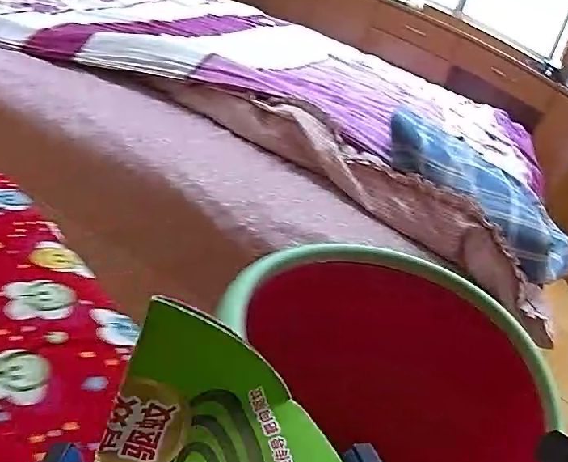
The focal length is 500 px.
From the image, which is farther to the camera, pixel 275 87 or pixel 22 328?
pixel 275 87

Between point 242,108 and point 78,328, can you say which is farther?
point 242,108

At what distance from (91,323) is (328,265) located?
17.7cm

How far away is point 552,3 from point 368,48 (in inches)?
52.13

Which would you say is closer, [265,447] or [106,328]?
[265,447]

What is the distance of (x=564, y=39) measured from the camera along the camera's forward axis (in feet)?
8.776

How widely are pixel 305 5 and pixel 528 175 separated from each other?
7.111ft

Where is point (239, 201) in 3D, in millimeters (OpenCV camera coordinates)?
(-60, -40, 683)

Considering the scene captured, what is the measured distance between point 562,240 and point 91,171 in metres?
0.782

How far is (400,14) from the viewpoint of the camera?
107.39 inches

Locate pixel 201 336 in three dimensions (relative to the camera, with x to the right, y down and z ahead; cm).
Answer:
(-1.8, 2.4, 10.9)

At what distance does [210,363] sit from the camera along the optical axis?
112mm

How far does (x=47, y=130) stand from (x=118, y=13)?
83.9 centimetres

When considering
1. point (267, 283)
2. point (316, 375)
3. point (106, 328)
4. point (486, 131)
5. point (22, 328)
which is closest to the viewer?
point (22, 328)

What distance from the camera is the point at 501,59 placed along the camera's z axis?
253.5 cm

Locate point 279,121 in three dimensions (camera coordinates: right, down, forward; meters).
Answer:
(-0.004, -0.178, 0.797)

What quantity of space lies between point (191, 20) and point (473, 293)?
148.2cm

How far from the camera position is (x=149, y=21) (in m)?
1.391

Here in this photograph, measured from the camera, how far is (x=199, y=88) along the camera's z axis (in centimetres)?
89.6

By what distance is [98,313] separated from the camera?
0.852 feet

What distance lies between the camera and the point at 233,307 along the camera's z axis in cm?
26.5

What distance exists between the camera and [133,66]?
92.9cm

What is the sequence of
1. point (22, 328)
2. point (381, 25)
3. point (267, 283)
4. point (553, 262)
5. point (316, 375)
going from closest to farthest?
1. point (22, 328)
2. point (267, 283)
3. point (316, 375)
4. point (553, 262)
5. point (381, 25)
